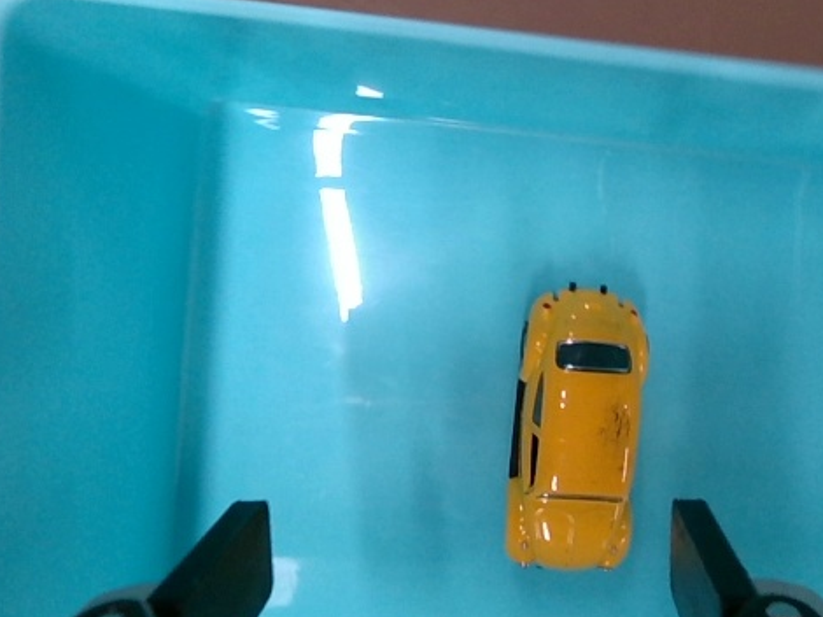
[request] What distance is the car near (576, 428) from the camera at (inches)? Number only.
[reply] 8.5
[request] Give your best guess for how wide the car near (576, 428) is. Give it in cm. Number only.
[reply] 4.0
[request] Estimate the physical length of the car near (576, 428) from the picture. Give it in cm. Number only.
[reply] 9.1
